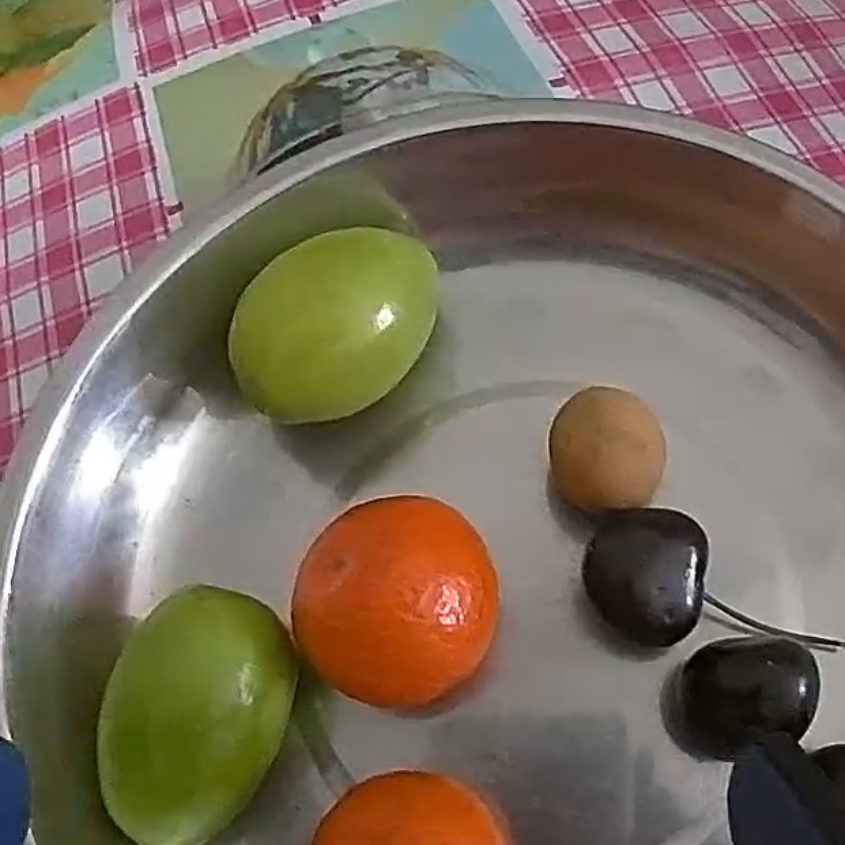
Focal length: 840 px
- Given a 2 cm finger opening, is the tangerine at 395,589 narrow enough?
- no
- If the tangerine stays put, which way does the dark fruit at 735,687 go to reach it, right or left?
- left
